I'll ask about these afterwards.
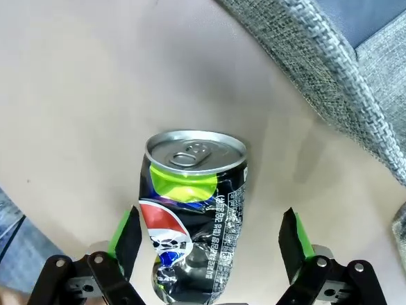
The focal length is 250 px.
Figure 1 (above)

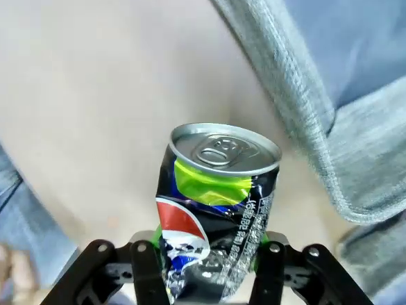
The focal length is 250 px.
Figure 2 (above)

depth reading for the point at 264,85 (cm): 16.6
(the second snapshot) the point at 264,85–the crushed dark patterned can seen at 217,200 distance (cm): 10.0
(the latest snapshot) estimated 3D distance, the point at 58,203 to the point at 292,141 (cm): 22.9
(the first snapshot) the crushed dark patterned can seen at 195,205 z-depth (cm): 11.2
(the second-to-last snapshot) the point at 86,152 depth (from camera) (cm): 16.1
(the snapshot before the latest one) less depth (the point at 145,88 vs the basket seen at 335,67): basket seen at 335,67
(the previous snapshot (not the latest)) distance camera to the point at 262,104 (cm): 13.5
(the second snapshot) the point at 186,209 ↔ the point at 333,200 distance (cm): 7.0
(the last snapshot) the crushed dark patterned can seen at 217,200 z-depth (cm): 10.0
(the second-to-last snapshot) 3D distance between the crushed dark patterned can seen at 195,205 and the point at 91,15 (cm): 12.4
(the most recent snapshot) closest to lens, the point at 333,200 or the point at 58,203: point at 333,200
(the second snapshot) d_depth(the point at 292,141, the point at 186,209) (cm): 7.8
